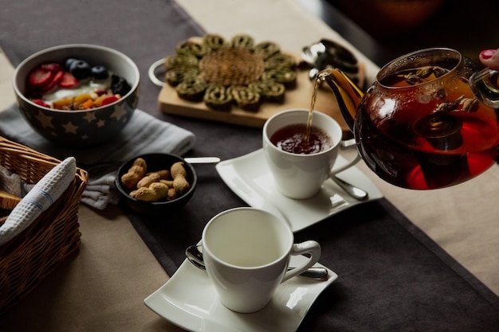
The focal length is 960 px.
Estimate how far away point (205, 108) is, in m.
1.147
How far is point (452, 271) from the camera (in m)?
0.958
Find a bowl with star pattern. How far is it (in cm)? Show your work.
Pixel: (76, 93)
Edges: (14, 91), (137, 93)
Size in the image = √((137 − 14)² + (93 − 91)²) = 123 px
Actual size ≈ 13.8 cm
Distance = focal length × actual size / size in the image = 960 × 13.8 / 123 = 107.7 cm
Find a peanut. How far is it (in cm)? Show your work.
Pixel: (151, 193)
Edges: (130, 195), (167, 189)
Size in the image = √((167 − 130)² + (195 − 189)²) = 37 px
Actual size ≈ 3.9 cm
Distance = focal length × actual size / size in the image = 960 × 3.9 / 37 = 101.2 cm
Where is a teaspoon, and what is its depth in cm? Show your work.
Pixel: (198, 263)
Edges: (186, 255), (326, 275)
Size in the image = √((326 − 186)² + (275 − 255)²) = 141 px
Actual size ≈ 13.5 cm
Distance = focal length × actual size / size in the image = 960 × 13.5 / 141 = 91.9 cm
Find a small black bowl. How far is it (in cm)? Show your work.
Pixel: (152, 167)
Edges: (119, 193), (196, 175)
Size in the image = √((196 − 119)² + (193 − 175)²) = 79 px
Actual size ≈ 8.1 cm
Distance = focal length × actual size / size in the image = 960 × 8.1 / 79 = 98.4 cm
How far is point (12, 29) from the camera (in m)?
1.301
